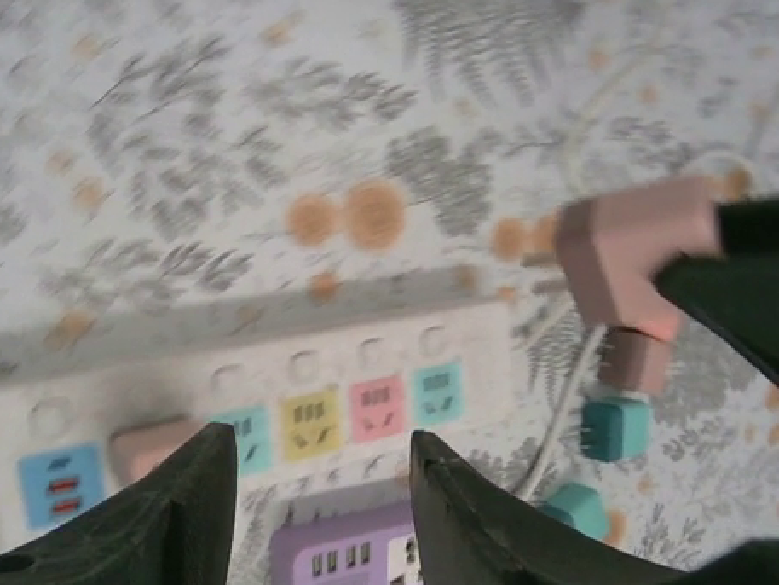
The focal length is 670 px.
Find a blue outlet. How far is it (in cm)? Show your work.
Position in the image: (62, 478)
Edges: (24, 494), (101, 479)
Apparent size = sqrt((101 - 24)**2 + (494 - 479)**2) = 78 px
Physical size ~ 3.3 cm
Distance from the camera = focal length * physical size / apparent size = 670 * 3.3 / 78 = 28.3 cm
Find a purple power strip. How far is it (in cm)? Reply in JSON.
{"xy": [346, 567], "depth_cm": 37.7}
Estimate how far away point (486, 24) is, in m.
0.414
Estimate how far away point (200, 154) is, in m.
0.340
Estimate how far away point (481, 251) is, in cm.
43.4
